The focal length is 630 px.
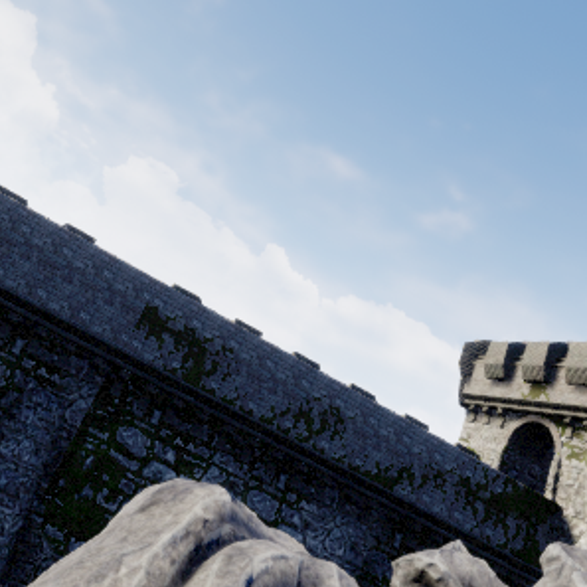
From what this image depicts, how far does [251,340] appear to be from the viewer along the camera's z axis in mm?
22779

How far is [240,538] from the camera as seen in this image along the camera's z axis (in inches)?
137

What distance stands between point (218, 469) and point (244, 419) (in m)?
1.78

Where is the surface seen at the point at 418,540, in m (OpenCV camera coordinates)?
(4.39, 8.57, 25.55)

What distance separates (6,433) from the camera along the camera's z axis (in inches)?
756

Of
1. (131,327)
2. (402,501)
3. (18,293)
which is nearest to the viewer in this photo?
(18,293)

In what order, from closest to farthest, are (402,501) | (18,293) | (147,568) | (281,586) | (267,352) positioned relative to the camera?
(147,568), (281,586), (18,293), (267,352), (402,501)

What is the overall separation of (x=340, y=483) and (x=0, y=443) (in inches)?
453

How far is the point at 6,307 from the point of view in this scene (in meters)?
19.5

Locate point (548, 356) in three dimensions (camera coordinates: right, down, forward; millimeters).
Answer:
(11438, 2536, 30591)

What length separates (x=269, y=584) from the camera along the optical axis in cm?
303

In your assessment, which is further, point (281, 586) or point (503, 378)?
point (503, 378)

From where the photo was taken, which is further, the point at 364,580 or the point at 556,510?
the point at 556,510

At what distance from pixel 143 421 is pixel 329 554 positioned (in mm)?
7982

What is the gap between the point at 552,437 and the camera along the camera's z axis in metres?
31.8

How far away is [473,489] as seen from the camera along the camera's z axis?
85.8ft

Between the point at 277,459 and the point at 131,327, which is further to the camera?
the point at 277,459

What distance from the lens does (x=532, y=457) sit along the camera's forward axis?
32315mm

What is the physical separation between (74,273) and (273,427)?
8.53 metres

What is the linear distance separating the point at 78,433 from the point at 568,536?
18.9 metres

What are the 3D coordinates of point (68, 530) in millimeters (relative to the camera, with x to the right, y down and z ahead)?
(-6841, 6882, 20464)

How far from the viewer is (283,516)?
922 inches

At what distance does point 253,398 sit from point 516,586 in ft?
41.8
